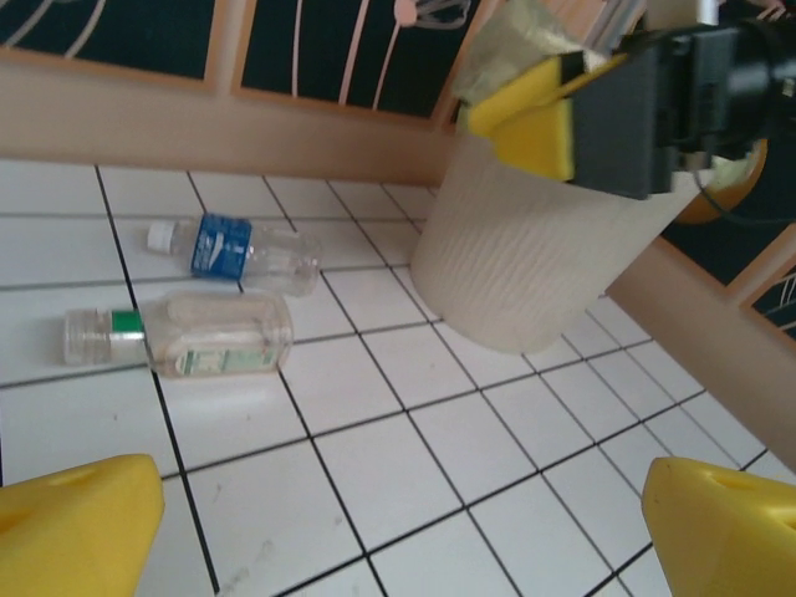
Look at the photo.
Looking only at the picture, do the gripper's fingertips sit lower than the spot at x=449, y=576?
no
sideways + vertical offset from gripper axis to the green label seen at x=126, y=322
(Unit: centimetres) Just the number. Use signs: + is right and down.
[-20, 10]
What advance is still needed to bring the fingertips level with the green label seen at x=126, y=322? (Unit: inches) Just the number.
10
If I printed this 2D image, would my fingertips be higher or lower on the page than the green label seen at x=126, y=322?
lower
